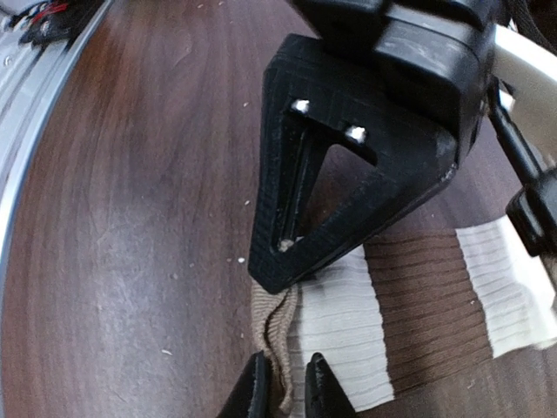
- depth check: the surface at (410, 158) vs the surface at (170, 350), which is farther
- In terms of distance to the camera, between the surface at (410, 158) and the surface at (170, 350) the larger belongs to the surface at (170, 350).
- The surface at (443, 378) — depth?
- From the viewpoint of this photo, the surface at (443, 378) is 0.108 meters away.
- Estimate the distance from the camera to the surface at (382, 274).
- The surface at (382, 274) is at a depth of 0.131 meters.
